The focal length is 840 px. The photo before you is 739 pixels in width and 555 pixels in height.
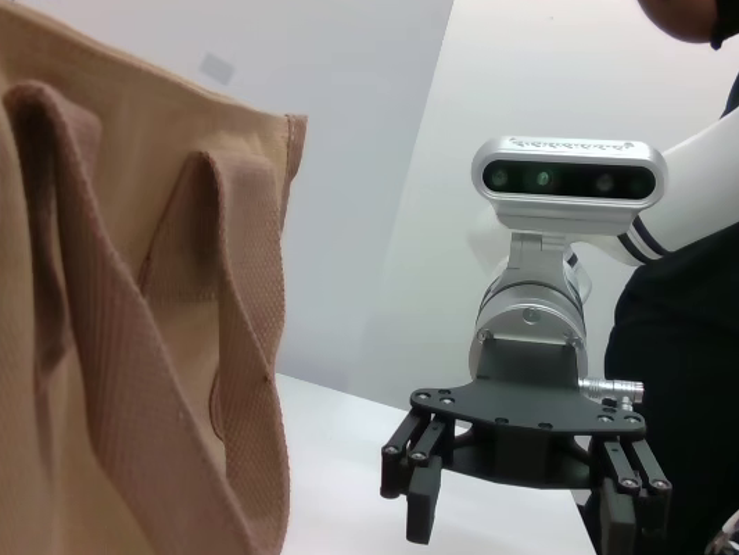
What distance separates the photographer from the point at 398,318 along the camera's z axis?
177.0 centimetres

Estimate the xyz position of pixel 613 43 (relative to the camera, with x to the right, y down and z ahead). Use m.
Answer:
(0.479, -0.460, 1.681)

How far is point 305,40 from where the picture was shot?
82.7cm

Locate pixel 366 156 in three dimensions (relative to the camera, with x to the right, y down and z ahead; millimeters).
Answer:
(-3, -124, 864)

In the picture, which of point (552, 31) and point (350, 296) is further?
point (552, 31)

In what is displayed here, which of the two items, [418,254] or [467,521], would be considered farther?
[418,254]

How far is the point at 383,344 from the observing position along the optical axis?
1780 millimetres

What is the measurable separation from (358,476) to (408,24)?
1.447 feet

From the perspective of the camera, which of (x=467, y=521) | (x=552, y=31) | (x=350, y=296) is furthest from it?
(x=552, y=31)

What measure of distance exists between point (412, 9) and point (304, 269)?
0.282 meters

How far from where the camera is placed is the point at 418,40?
84.1 centimetres

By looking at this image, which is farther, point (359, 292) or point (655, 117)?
point (655, 117)

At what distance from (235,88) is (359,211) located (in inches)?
6.88

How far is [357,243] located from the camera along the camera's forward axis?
88.6cm

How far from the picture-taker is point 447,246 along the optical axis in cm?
174.4

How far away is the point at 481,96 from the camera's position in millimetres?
1678

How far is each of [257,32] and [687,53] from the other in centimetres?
117.1

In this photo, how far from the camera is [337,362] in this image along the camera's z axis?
0.918m

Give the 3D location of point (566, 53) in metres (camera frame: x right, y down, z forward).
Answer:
(0.386, -0.440, 1.675)

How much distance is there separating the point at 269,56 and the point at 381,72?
11.2cm

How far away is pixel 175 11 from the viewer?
31.62 inches

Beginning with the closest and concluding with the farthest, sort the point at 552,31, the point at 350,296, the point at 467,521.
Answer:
the point at 467,521 < the point at 350,296 < the point at 552,31

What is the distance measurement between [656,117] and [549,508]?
1208 mm
